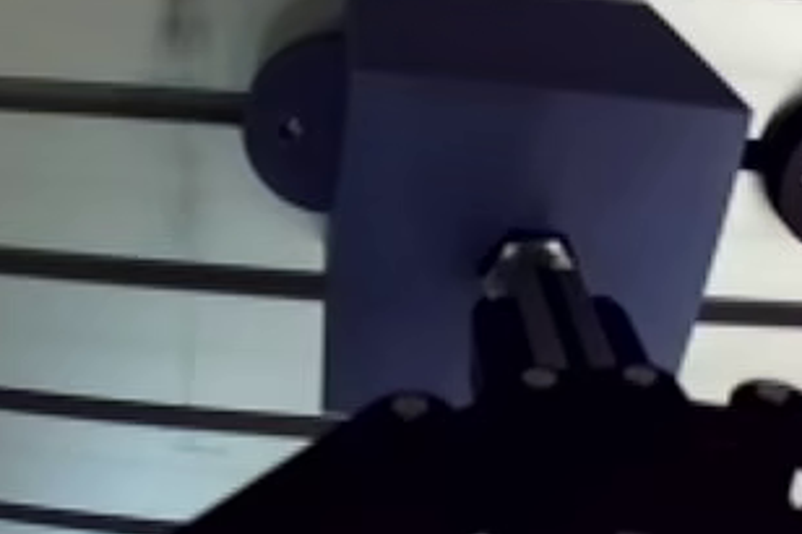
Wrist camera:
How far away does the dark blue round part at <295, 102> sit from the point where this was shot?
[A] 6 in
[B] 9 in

B

